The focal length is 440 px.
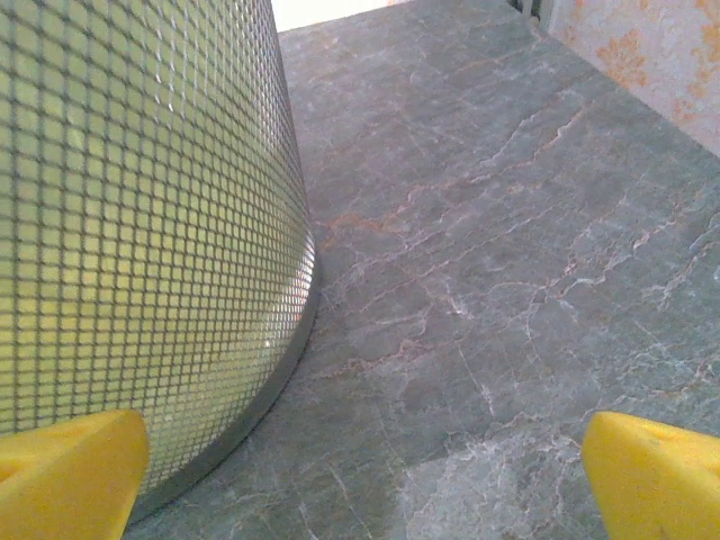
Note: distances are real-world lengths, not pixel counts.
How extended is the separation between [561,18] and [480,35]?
0.106m

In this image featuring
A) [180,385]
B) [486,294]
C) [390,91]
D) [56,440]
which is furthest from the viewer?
[390,91]

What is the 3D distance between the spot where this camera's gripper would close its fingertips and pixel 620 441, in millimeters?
49

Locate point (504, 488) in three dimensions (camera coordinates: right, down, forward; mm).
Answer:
(47, 75, 146)

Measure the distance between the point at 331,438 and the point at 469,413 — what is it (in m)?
0.052

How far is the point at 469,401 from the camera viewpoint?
0.166 metres

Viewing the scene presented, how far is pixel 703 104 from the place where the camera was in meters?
0.294

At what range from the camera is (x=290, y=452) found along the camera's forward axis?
16.1cm

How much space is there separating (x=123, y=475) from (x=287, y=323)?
88mm

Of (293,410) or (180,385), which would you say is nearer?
(180,385)

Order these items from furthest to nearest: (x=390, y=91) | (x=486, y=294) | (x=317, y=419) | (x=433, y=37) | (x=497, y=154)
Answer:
(x=433, y=37) > (x=390, y=91) > (x=497, y=154) > (x=486, y=294) > (x=317, y=419)

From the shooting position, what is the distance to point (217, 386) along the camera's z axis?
0.138 m

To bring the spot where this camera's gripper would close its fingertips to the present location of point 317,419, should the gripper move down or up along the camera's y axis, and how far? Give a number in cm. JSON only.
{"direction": "down", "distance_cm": 2.3}

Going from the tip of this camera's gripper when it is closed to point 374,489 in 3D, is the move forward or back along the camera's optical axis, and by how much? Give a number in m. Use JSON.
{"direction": "forward", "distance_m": 0.057}

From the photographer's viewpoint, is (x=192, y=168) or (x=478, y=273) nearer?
(x=192, y=168)

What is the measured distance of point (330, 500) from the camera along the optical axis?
0.491 ft

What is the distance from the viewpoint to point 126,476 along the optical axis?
0.086 m

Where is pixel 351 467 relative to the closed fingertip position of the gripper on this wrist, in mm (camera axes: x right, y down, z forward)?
(-5, 36, 62)

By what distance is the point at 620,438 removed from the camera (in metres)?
0.081

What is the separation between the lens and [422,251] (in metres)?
0.216

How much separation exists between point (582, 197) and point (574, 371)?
3.98 inches

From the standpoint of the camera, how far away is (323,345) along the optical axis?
0.617ft

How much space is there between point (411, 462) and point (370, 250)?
10.2 centimetres

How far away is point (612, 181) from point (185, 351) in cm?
22.3

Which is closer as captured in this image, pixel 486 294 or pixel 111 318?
pixel 111 318

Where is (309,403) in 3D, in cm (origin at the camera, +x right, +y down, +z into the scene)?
(-2.1, 5.4, 17.2)

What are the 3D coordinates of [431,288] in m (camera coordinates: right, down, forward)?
(0.030, 0.010, 0.201)
